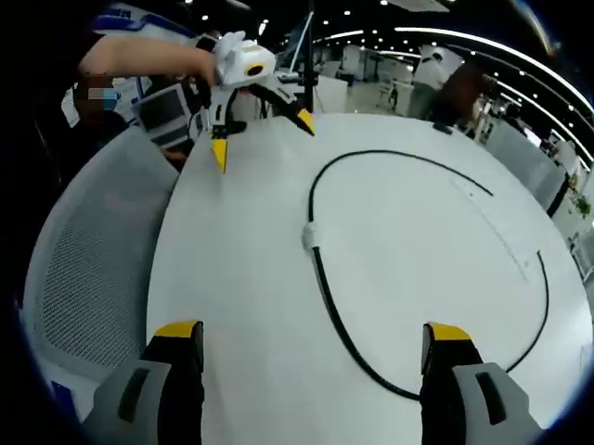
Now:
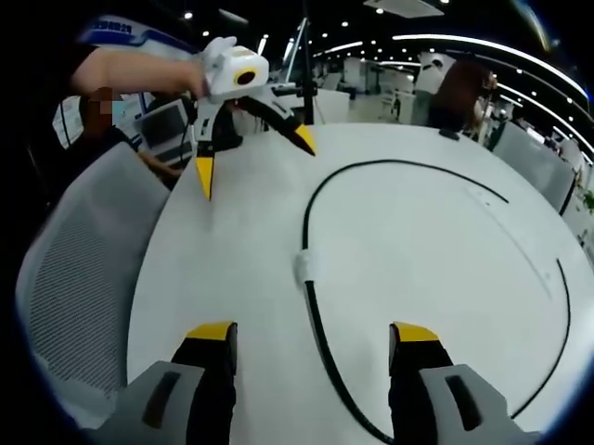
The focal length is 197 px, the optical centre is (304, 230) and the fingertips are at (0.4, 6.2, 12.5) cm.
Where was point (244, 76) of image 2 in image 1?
[254, 69]
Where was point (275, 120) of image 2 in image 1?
[279, 103]
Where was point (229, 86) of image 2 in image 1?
[240, 77]
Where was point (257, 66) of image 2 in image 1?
[265, 61]
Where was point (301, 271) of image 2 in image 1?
[308, 238]
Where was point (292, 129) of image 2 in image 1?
[295, 112]
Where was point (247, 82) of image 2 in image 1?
[256, 74]
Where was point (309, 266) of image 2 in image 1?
[315, 235]
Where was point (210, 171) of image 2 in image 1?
[224, 152]
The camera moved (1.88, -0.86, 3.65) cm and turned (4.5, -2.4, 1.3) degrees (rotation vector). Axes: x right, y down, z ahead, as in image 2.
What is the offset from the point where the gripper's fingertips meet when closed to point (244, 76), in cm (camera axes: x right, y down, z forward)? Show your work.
Match in image 1: (254, 69)
Lens distortion: too large to triangulate
Estimated depth ≈ 16.7 cm
Right of the camera ≈ -6.9 cm
Down from the camera ≈ -17.8 cm
Offset = (right, down, depth) − fingertips = (-6.9, -17.8, 16.7) − (0.4, 6.2, 12.5) = (-7.3, -24.0, 4.2) cm
Between the fingers? no
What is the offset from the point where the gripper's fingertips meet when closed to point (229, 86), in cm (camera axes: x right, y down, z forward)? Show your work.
Match in image 1: (240, 77)
Lens distortion: too large to triangulate
Estimated depth ≈ 17.1 cm
Right of the camera ≈ -8.7 cm
Down from the camera ≈ -16.7 cm
Offset = (right, down, depth) − fingertips = (-8.7, -16.7, 17.1) − (0.4, 6.2, 12.5) = (-9.1, -22.9, 4.6) cm
Between the fingers? no
